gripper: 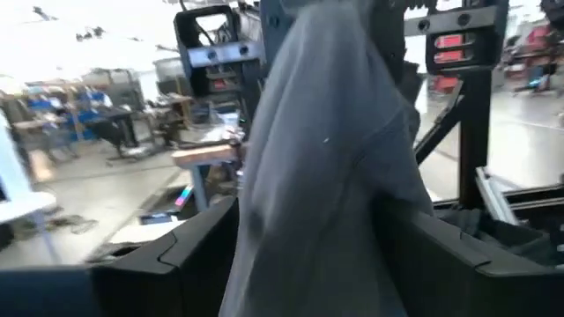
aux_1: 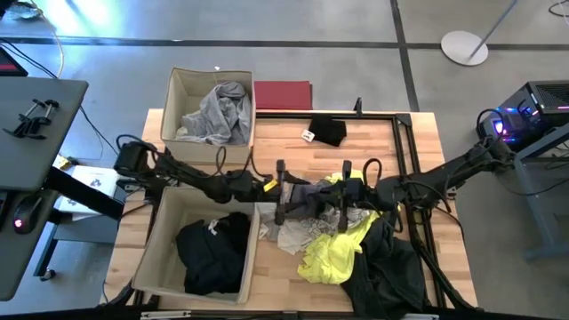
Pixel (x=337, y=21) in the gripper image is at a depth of 91 millimetres.
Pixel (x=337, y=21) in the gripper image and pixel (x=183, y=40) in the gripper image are 104 millimetres apart.
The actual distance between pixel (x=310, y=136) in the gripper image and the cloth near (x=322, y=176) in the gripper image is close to 13 millimetres.
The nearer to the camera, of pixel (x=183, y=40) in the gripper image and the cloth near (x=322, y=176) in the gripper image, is the cloth near (x=322, y=176) in the gripper image.
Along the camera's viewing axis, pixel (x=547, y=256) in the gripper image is 319 millimetres out.
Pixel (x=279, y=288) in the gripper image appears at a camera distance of 91 millimetres.
